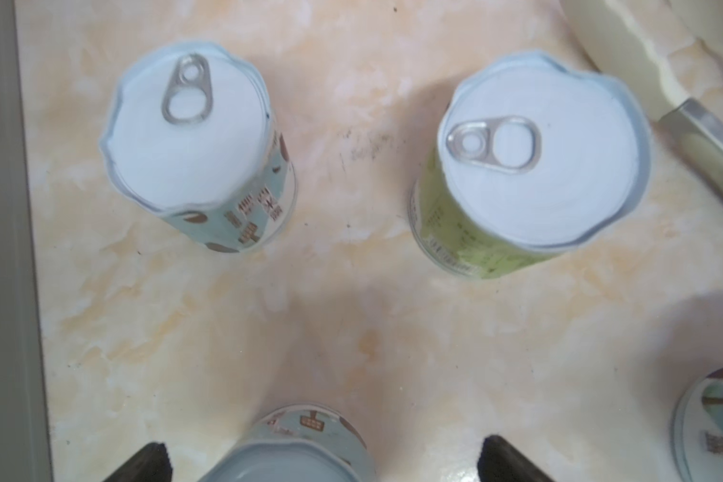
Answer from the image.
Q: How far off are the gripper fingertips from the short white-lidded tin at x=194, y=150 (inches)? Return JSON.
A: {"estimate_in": 5}
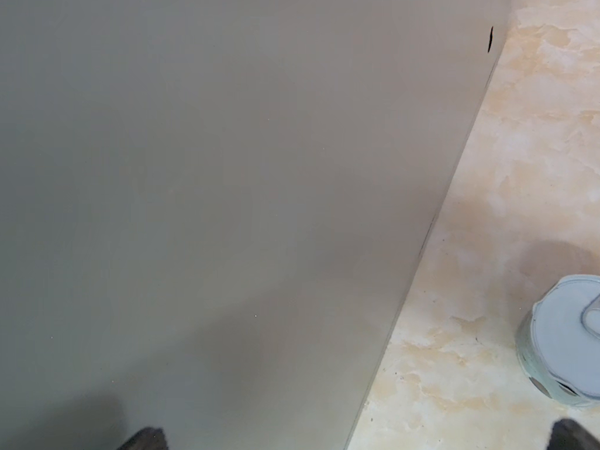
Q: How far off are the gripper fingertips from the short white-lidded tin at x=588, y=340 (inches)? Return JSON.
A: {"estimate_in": 9}
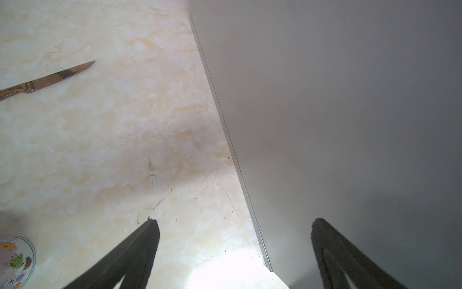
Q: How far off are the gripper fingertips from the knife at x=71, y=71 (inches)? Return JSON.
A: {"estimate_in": 16}
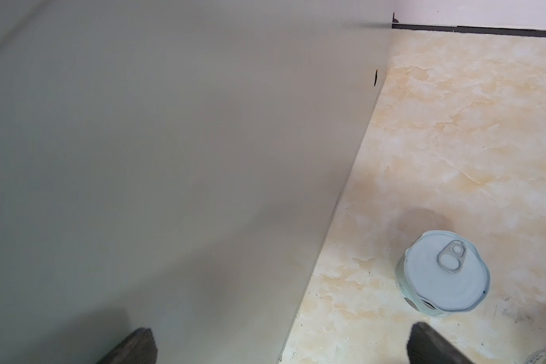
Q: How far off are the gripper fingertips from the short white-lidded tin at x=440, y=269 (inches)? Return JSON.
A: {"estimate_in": 9}
